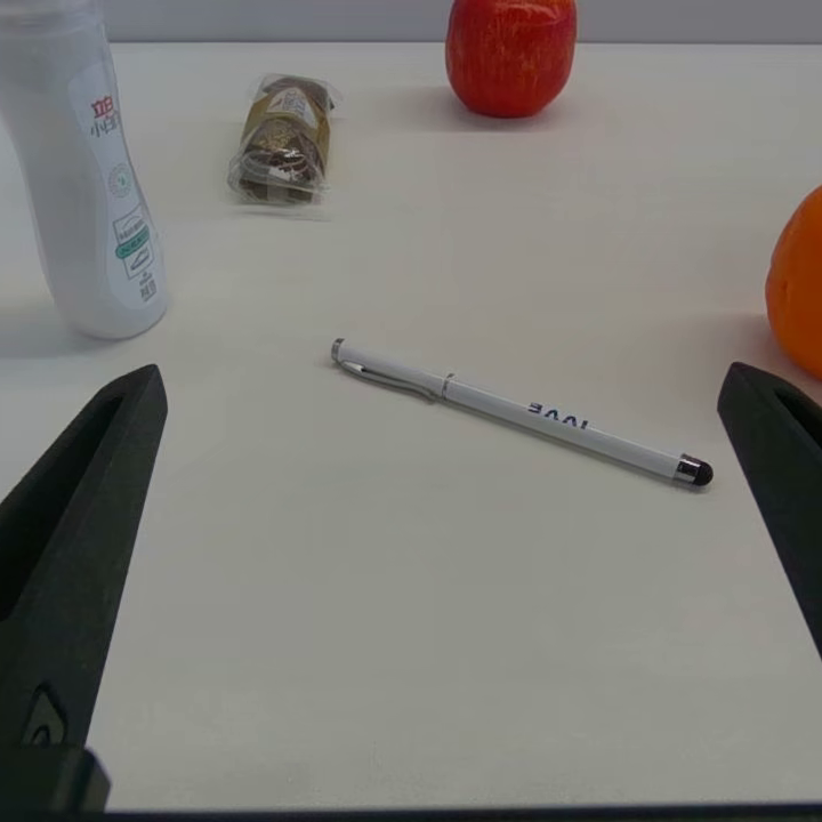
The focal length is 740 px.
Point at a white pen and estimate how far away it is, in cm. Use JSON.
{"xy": [683, 469], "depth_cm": 22.8}
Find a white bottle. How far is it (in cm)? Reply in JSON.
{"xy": [43, 55], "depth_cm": 21.4}
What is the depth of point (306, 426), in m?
0.252
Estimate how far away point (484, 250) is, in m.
0.337
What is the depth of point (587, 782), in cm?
16.5
